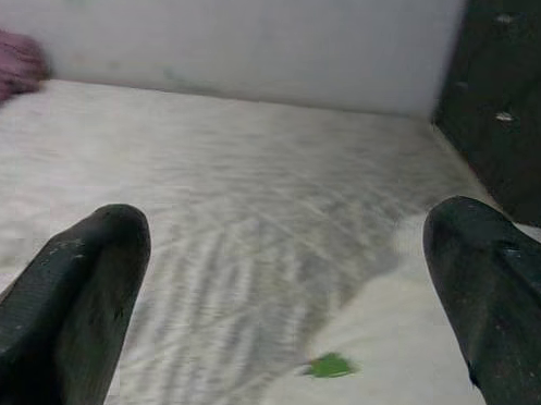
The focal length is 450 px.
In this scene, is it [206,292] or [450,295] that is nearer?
[450,295]

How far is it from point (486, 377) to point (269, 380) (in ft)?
1.573

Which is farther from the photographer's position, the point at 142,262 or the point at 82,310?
the point at 142,262

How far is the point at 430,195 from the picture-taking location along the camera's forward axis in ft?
3.106

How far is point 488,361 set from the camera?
7.6cm

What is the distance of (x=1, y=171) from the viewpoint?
876 millimetres

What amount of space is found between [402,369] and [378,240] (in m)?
0.433

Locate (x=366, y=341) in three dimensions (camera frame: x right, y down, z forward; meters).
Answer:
(0.089, 0.130, 0.414)

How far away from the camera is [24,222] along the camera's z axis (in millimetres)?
740

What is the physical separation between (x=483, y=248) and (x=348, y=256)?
680 millimetres

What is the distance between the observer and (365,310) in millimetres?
459

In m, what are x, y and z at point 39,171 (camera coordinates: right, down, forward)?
(-0.468, -0.063, 0.887)

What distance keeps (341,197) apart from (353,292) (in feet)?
0.909

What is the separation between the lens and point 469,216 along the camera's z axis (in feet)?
0.288

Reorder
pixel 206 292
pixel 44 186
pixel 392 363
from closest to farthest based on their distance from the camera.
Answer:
pixel 392 363 → pixel 206 292 → pixel 44 186

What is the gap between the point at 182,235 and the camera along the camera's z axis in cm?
74.5

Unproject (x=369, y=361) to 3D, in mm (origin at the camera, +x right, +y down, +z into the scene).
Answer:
(87, 140, 389)

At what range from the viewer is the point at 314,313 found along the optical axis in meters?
0.624

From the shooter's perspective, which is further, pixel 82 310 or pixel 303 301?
pixel 303 301

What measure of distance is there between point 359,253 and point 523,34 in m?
0.573

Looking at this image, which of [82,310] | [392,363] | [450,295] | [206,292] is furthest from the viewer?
[206,292]

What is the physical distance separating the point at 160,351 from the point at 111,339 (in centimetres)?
49.5

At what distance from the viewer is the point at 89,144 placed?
3.320ft
